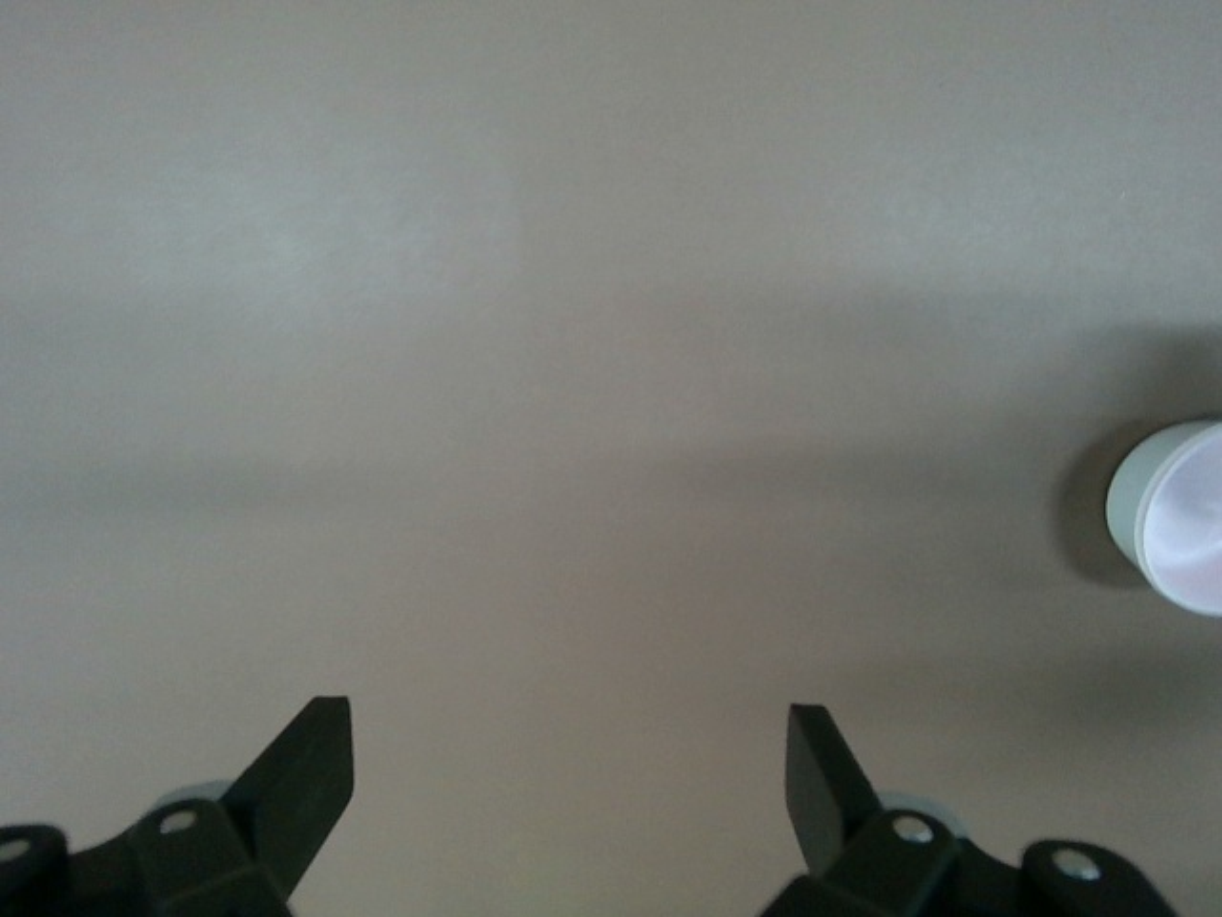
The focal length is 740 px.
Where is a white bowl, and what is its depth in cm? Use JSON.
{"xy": [1165, 495], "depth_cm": 45.5}
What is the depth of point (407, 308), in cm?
43.8
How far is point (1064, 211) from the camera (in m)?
0.43
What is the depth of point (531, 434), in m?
0.46
